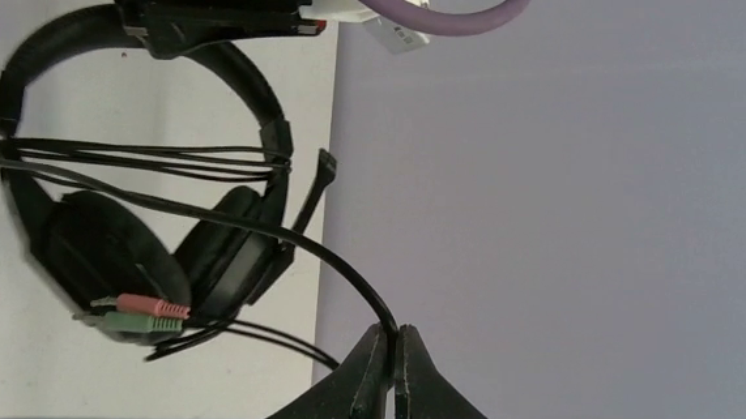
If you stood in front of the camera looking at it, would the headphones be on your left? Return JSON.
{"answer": "no"}
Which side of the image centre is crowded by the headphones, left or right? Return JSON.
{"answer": "left"}
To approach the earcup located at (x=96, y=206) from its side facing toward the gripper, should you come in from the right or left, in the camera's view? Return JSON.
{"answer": "right"}
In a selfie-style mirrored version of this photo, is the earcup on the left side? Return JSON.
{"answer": "no"}
